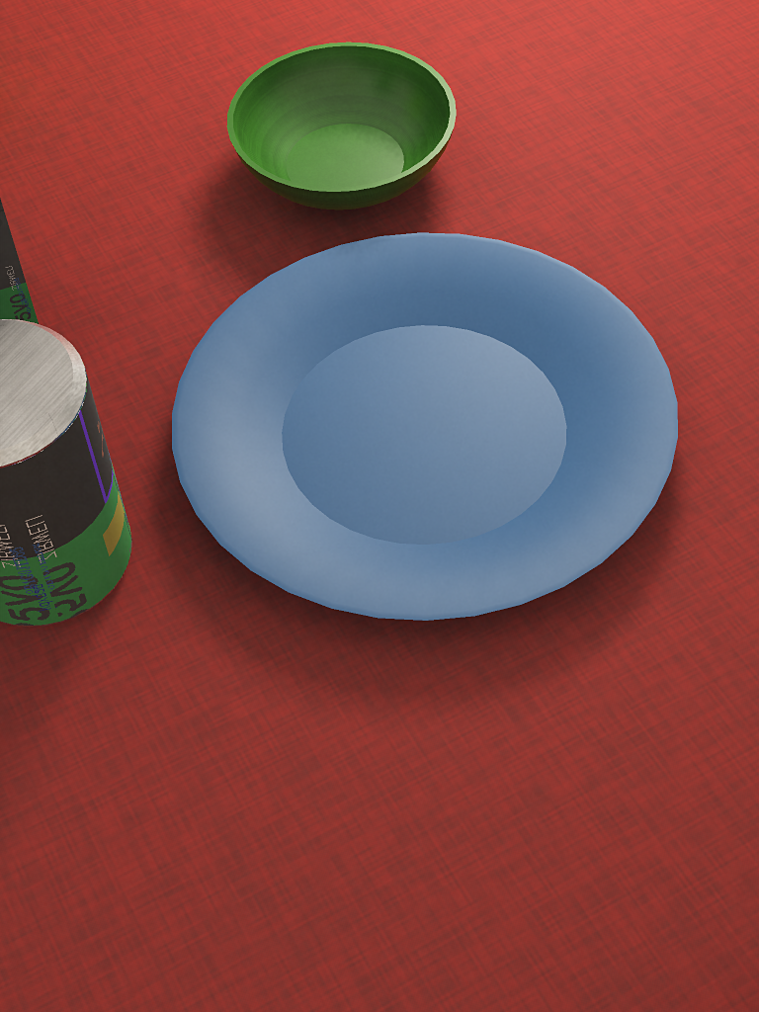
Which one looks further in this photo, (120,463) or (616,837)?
(120,463)

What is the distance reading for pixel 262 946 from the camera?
571 mm

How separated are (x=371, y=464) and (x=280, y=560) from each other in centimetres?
6.9

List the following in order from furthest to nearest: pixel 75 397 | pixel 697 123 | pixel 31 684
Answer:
pixel 697 123 > pixel 31 684 > pixel 75 397

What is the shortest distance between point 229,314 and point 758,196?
269 millimetres

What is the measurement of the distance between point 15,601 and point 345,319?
0.21 metres

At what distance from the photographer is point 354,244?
75.9 cm

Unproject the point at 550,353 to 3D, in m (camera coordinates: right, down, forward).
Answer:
(0.077, -0.069, 0.726)

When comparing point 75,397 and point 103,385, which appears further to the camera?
point 103,385

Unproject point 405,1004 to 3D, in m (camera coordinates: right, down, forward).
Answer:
(0.009, 0.172, 0.556)

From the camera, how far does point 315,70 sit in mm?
828

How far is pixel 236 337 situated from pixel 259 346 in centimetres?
1.1

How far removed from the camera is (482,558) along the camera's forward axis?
2.154ft

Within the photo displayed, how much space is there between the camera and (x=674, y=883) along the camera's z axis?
0.58 metres

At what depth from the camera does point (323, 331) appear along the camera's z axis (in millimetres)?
740

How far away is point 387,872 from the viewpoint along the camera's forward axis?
586 millimetres

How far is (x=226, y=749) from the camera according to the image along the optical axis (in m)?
0.62
